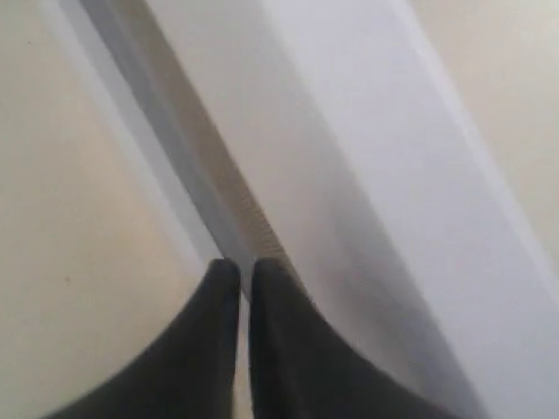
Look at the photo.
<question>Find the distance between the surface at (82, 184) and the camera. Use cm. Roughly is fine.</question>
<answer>33 centimeters from the camera.</answer>
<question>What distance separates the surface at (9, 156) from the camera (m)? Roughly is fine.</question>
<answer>Roughly 0.32 meters.</answer>
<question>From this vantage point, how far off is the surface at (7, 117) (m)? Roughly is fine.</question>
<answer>The surface at (7, 117) sits about 0.33 meters away.</answer>
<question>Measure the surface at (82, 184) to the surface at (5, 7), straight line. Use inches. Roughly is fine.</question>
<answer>It's about 5 inches.</answer>
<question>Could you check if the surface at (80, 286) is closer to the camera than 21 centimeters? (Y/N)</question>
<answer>N</answer>
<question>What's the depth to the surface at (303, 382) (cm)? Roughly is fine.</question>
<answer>About 7 centimeters.</answer>
